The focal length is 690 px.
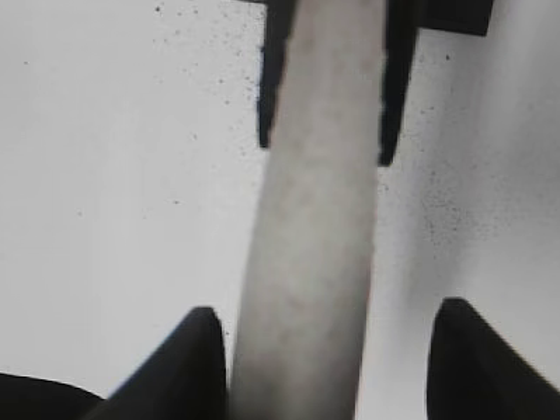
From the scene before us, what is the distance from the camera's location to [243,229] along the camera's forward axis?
0.242 meters

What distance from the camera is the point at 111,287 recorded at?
0.261 meters

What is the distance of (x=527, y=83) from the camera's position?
0.669 ft

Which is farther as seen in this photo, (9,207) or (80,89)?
(9,207)

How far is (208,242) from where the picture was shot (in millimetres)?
246

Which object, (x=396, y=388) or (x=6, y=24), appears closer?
(x=6, y=24)

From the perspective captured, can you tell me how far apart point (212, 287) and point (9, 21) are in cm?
10.9

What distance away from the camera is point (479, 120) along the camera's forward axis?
21.1 cm

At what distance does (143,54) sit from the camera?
0.218 metres

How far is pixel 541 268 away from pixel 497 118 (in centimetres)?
5.8

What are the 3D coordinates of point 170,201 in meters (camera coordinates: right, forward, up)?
(-0.037, 0.240, 0.003)

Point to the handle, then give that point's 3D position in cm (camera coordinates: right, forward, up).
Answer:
[312, 228], at (0.4, 7.5, -0.2)

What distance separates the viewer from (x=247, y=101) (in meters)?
0.220

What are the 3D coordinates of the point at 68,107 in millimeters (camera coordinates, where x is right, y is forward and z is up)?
(-68, 230, 33)

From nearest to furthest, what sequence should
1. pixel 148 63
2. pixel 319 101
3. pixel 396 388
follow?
pixel 319 101 < pixel 148 63 < pixel 396 388

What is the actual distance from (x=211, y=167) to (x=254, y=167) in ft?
0.048

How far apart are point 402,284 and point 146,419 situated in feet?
0.555

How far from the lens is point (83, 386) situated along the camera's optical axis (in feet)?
0.937
